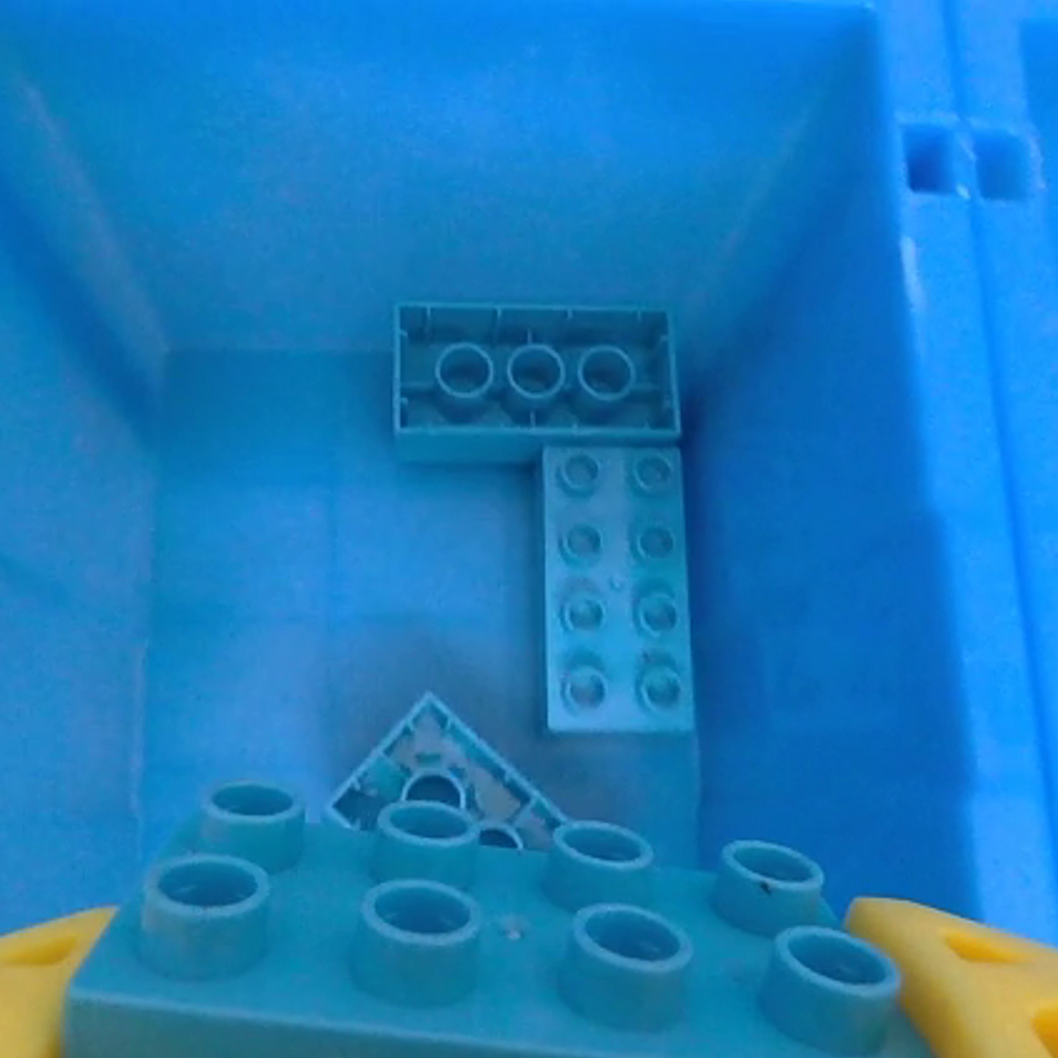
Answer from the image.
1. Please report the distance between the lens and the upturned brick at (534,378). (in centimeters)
22.5 cm
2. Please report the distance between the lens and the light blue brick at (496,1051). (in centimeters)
6.3 cm
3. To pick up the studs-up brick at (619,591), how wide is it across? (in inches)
1.2 in
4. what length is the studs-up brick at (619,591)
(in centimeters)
6.3 cm
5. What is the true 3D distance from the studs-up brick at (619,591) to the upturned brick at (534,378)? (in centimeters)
5.3 cm
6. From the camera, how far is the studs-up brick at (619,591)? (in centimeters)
21.4 cm
